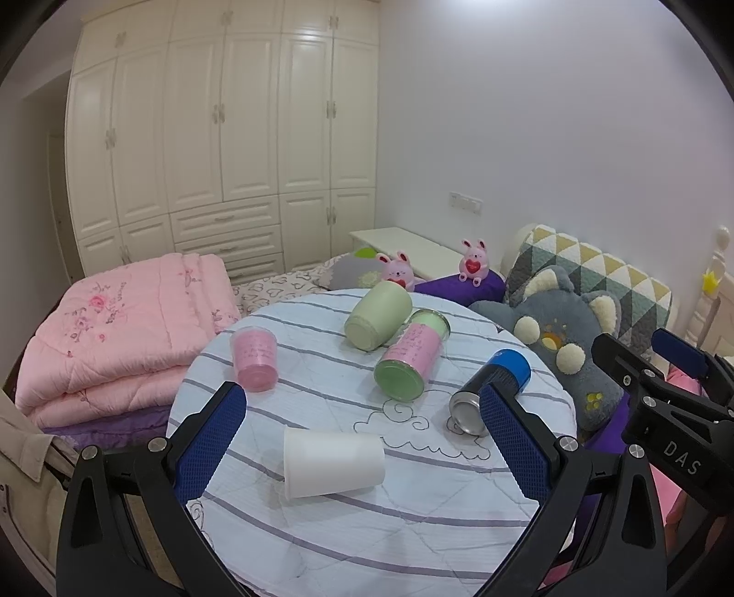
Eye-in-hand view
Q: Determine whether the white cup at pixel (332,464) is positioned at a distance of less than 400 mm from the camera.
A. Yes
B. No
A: A.
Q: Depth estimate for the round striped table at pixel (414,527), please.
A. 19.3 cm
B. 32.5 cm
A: A.
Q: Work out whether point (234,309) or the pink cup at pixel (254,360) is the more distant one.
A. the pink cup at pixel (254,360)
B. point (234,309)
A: B.
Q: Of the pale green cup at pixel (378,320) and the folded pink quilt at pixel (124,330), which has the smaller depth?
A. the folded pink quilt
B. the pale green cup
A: B.
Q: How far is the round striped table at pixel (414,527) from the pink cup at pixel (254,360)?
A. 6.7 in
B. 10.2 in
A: B.
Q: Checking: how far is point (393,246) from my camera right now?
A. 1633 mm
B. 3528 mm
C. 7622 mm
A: A.
